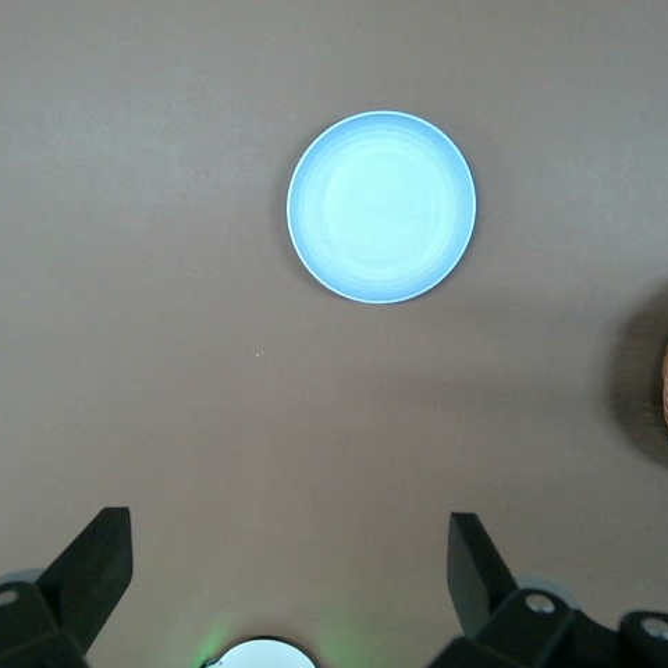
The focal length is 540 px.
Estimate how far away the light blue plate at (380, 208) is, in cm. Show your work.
Physical size ≈ 19.9 cm
Opposite edges: (382, 112), (382, 302)
Size in the image = 302 − 112 = 190 px
Distance from the camera = focal length × physical size / size in the image = 540 × 19.9 / 190 = 56.6 cm
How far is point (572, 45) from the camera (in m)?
0.553
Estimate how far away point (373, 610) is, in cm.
70.5
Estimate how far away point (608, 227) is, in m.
0.591
